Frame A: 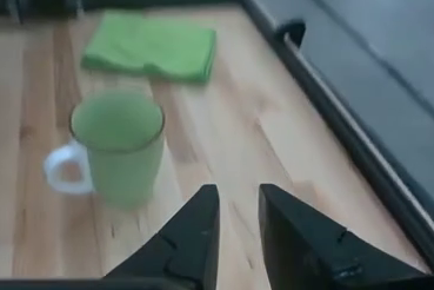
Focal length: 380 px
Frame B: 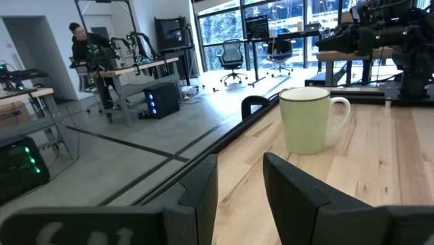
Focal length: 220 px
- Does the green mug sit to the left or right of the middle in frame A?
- Left.
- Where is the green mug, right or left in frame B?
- Right.
